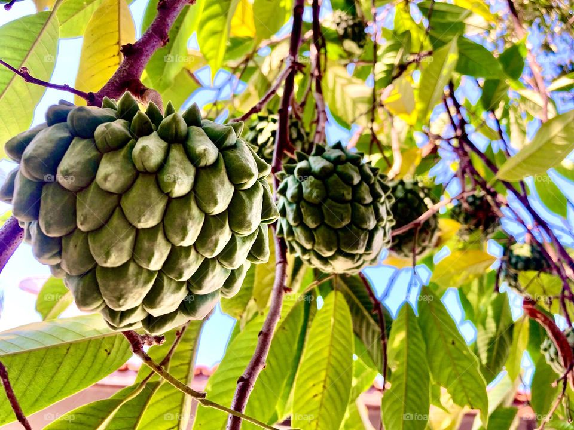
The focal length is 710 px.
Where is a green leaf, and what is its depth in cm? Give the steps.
Pixel: (451, 356)
Edge pixels: (421, 292), (484, 423)
Span in the image = √((484 - 421)² + (423 - 292)²) = 145 px
Physical span ≈ 10.9 cm
Depth = focal length × physical span / span in the image = 710 × 10.9 / 145 = 53.4 cm
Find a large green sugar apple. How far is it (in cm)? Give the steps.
Pixel: (334, 209)
Edge pixels: (310, 155), (359, 270)
Span in the image = √((359 - 310)² + (270 - 155)²) = 125 px
Physical span ≈ 8.6 cm
Depth = focal length × physical span / span in the image = 710 × 8.6 / 125 = 48.8 cm
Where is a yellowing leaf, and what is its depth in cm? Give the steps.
Pixel: (461, 267)
Edge pixels: (432, 279), (494, 257)
Span in the image = √((494 - 432)² + (279 - 257)²) = 66 px
Physical span ≈ 6.1 cm
Depth = focal length × physical span / span in the image = 710 × 6.1 / 66 = 65.6 cm
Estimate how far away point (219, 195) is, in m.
0.358
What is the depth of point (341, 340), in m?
0.522
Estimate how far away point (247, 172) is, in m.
0.365
